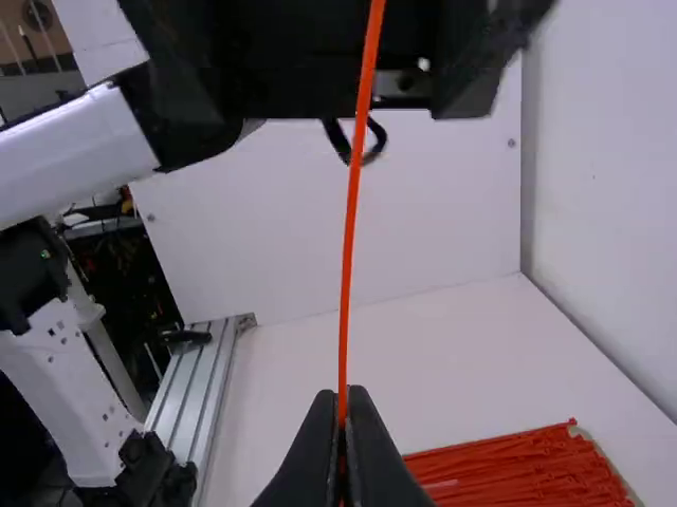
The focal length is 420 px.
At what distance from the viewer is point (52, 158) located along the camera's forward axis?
249mm

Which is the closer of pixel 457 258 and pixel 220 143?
pixel 220 143

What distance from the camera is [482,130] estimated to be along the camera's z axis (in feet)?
2.644

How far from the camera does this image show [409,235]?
887 mm

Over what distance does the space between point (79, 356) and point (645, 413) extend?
2.364 feet

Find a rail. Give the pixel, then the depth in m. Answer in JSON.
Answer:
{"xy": [202, 370], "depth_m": 0.787}

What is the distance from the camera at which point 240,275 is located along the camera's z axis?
88.9 cm

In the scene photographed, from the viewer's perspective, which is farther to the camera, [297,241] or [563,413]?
[297,241]

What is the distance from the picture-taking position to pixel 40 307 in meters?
0.349

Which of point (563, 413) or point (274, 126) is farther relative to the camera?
point (274, 126)

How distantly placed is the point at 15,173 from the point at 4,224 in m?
0.046

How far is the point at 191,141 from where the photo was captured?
225mm

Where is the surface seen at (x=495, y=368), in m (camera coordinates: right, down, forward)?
(0.268, 0.189, 0.711)

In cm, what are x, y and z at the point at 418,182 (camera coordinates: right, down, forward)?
(15.9, -15.4, 84.0)

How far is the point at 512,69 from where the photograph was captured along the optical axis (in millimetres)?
764

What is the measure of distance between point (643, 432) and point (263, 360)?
632mm

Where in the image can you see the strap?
(351, 212)

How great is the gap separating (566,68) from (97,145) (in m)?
0.732

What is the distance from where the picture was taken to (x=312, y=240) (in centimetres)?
86.9
